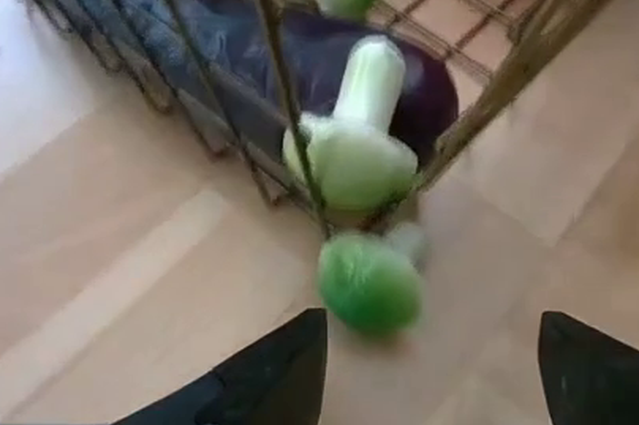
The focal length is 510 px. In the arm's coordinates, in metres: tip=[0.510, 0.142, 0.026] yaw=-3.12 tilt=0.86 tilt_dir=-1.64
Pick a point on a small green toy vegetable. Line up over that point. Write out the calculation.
Small green toy vegetable: at (372, 282)
Where the gripper would land: (405, 371)
Error right in the image ~ -0.011 m
Error up in the image ~ 0.014 m
Image right, in the arm's axes = (cos(yaw), sin(yaw)) = (cos(-3.12), sin(-3.12)) = (-1.000, -0.022)
Image up, in the arm's axes = (-sin(yaw), cos(yaw)) = (0.022, -1.000)
Move = error right * image right + error up * image up = -0.011 * (-1.000, -0.022) + 0.014 * (0.022, -1.000) = (0.011, -0.014) m
New position = tip + move = (0.510, 0.142) + (0.011, -0.014) = (0.521, 0.128) m
Length of the move = sqrt(0.011**2 + (-0.014)**2) = 0.018 m
Lined up to begin with (within 0.02 m)? 0.018 < 0.02, so yes
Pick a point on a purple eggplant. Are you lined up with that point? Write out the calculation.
Purple eggplant: at (339, 68)
Where the gripper would land: (405, 371)
Error right in the image ~ -0.021 m
Error up in the image ~ 0.060 m
Image right, in the arm's axes = (cos(yaw), sin(yaw)) = (cos(-3.12), sin(-3.12)) = (-1.000, -0.022)
Image up, in the arm's axes = (-sin(yaw), cos(yaw)) = (0.022, -1.000)
Move = error right * image right + error up * image up = -0.021 * (-1.000, -0.022) + 0.060 * (0.022, -1.000) = (0.022, -0.060) m
New position = tip + move = (0.510, 0.142) + (0.022, -0.060) = (0.532, 0.082) m
Length of the move = sqrt(0.022**2 + (-0.060)**2) = 0.064 m
Lined up (within 0.02 m)? 0.064 >= 0.02, so no
